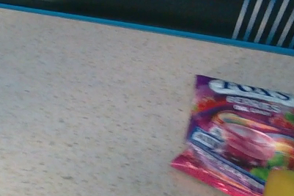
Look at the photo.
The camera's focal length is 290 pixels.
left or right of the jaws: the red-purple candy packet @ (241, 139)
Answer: right
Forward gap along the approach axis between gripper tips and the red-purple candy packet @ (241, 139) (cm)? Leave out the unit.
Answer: 16.1
